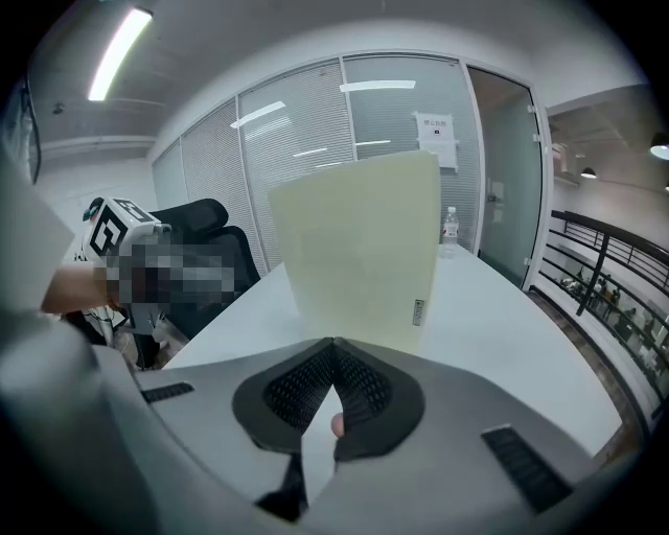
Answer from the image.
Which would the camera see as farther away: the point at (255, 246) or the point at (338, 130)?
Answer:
The point at (255, 246)
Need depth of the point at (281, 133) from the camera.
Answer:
112.4 cm
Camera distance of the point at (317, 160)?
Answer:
118.2 cm
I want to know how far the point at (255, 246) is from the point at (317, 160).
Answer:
108.5 cm
